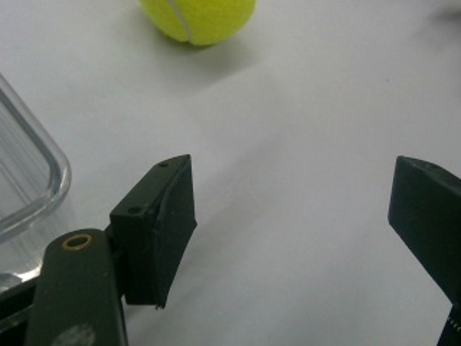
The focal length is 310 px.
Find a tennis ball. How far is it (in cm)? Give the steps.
Location: (200, 22)
Opposite edges: (154, 23), (244, 23)
Span in pixels = 244 - 154 = 90 px
Real span ≈ 4.7 cm
Distance = focal length × real span / span in pixels = 310 × 4.7 / 90 = 16.2 cm
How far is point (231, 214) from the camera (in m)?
0.15
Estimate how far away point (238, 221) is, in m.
0.15
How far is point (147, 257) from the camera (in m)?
0.07
